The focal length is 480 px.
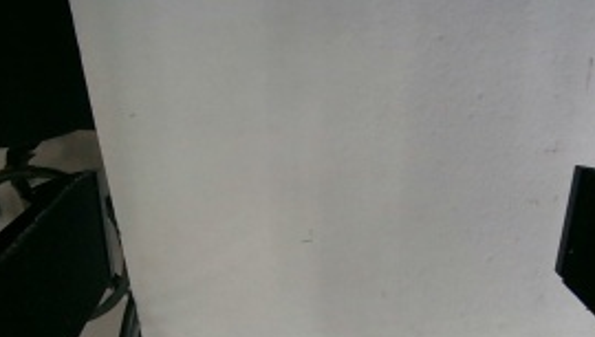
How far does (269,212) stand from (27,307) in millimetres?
182

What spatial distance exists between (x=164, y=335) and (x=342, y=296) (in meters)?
0.107

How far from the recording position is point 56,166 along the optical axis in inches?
36.42

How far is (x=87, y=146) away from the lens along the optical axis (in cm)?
91.6

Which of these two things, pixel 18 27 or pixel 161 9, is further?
pixel 18 27

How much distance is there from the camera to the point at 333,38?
0.221 metres

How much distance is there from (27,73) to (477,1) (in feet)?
0.917

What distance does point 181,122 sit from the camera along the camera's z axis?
235 millimetres

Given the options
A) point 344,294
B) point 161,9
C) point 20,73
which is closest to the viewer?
point 161,9

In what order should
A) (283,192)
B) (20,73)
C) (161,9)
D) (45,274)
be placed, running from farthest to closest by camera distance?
(20,73)
(283,192)
(161,9)
(45,274)

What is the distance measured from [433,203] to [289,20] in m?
0.117

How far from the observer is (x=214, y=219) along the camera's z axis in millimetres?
253

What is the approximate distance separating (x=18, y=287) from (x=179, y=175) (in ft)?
0.580

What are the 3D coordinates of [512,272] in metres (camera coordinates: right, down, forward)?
(0.115, 0.056, 0.262)

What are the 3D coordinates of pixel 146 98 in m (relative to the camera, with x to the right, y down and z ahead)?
(-0.074, -0.034, 0.230)

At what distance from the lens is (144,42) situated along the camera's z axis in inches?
8.72

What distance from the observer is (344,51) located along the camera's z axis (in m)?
0.223

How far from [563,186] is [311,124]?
0.430 feet

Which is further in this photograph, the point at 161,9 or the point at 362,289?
the point at 362,289

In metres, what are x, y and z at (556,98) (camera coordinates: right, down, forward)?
(0.123, -0.034, 0.230)

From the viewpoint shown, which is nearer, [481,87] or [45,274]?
[45,274]

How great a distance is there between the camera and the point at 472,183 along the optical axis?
0.804ft

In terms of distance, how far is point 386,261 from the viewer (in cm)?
26.0
